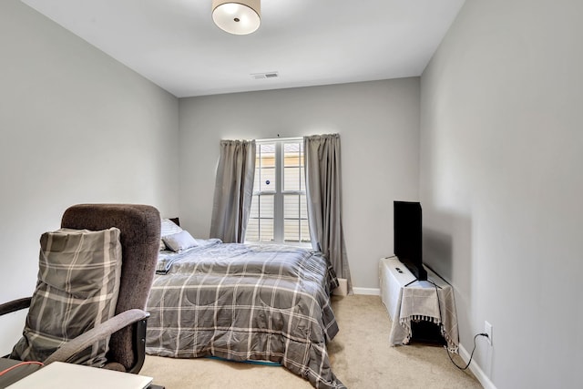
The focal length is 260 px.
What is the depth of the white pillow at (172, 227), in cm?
316.2
